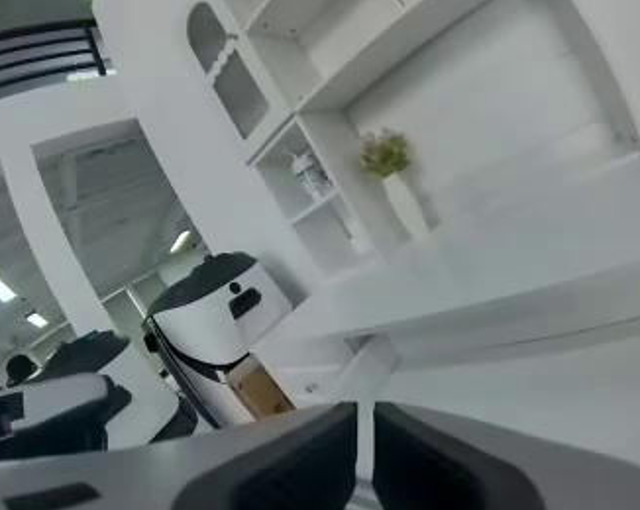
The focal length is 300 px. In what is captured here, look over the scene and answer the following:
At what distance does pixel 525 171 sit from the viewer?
0.688 meters

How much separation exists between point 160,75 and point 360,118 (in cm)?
136.8

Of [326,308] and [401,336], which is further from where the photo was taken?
[326,308]

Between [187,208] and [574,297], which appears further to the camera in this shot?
[187,208]

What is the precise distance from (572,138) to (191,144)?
5.748ft

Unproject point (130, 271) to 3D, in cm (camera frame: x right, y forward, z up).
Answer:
(-381.4, 557.1, -33.0)

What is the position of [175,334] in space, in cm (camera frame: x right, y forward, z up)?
(-60.9, 118.5, -32.9)

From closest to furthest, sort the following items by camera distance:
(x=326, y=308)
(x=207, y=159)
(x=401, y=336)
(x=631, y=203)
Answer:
(x=631, y=203)
(x=401, y=336)
(x=326, y=308)
(x=207, y=159)

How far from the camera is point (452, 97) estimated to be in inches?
28.80

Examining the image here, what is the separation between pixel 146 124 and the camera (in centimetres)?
187.4

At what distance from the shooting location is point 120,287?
5611mm

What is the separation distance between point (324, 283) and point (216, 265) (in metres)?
0.518

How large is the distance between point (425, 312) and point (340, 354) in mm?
220

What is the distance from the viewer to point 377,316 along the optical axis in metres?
0.499

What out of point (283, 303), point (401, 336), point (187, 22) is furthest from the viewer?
point (283, 303)

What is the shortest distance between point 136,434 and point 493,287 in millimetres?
1132

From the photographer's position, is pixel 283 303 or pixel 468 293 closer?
pixel 468 293

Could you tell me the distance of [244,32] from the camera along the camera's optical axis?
0.774m

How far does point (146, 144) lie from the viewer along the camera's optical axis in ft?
8.341

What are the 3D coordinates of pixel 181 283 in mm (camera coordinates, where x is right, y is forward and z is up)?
(-585, 1214, -119)

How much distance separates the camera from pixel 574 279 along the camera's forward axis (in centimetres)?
26.6

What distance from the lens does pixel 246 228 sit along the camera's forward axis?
63.46 inches

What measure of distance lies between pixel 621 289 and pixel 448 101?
0.693 m
